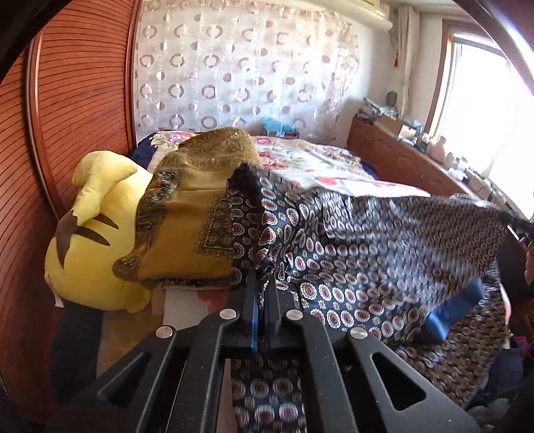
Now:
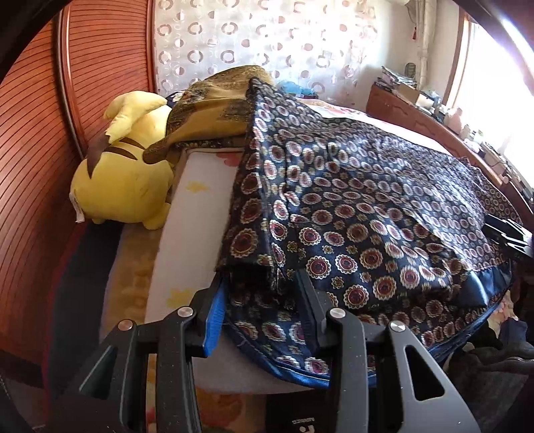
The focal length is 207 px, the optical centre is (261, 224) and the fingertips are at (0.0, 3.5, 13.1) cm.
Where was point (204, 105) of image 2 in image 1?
[177, 209]
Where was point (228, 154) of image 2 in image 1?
[211, 294]
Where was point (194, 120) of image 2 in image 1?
[166, 242]
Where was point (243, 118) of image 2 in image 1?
[226, 253]
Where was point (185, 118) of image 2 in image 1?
[155, 223]
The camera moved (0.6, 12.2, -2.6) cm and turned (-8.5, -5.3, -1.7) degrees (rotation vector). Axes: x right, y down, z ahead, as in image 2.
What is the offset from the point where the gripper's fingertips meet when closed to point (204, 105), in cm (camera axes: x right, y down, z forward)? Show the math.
Match in image 1: (177, 209)
Lens distortion: too large to triangulate
Depth ≈ 26.0 cm
Right of the camera ≈ -8.3 cm
Down from the camera ≈ -17.6 cm
Offset = (right, down, depth) − fingertips = (-8.3, -17.6, 26.0) − (0.0, 3.5, 13.1) = (-8.3, -21.1, 12.9) cm
Between the fingers? no
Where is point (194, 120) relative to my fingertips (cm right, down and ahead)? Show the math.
Match in image 1: (166, 242)
Lens distortion: too large to triangulate
Depth ≈ 23.2 cm
Right of the camera ≈ -8.7 cm
Down from the camera ≈ -13.4 cm
Offset = (right, down, depth) − fingertips = (-8.7, -13.4, 23.2) − (0.0, 3.5, 13.1) = (-8.7, -16.9, 10.1) cm
Between the fingers? no
